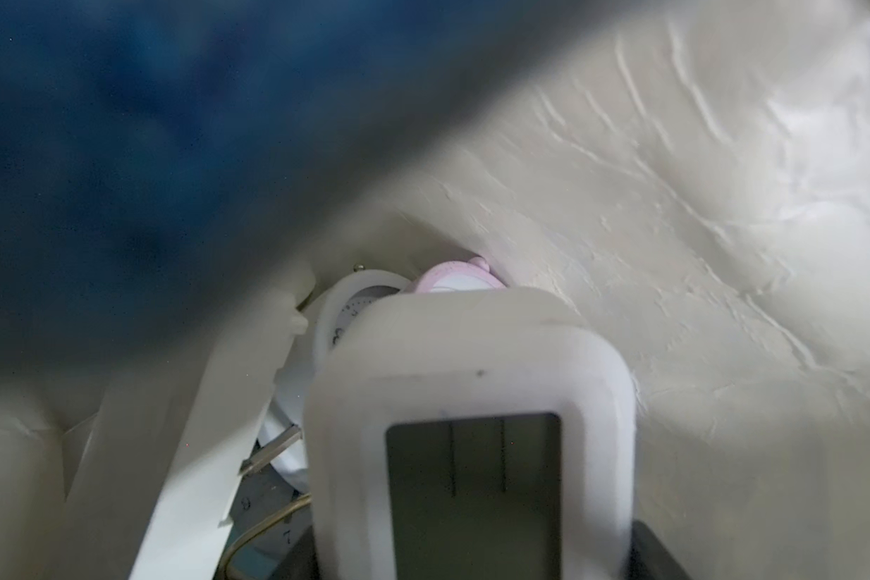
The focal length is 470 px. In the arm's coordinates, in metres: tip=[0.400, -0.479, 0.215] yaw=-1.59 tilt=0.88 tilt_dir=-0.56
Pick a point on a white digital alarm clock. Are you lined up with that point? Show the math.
White digital alarm clock: pixel (471, 378)
Spot straight below the gripper: (481, 547)
Gap right in the image: about -0.018 m
Gap up in the image: about 0.030 m
Image right, in the arm's axes = (cos(yaw), sin(yaw)) = (cos(-1.59), sin(-1.59)) = (-0.019, -1.000)
Image up, in the arm's axes = (-sin(yaw), cos(yaw)) = (1.000, -0.019)
Move = gap right * image right + gap up * image up = -0.018 * (-0.019, -1.000) + 0.030 * (1.000, -0.019) = (0.030, 0.017) m
New position = tip + move = (0.400, -0.479) + (0.030, 0.017) = (0.430, -0.462) m
Length of the move = sqrt(0.030^2 + 0.017^2) = 0.034 m
Lined up (within 0.02 m)? 0.034 >= 0.02, so no
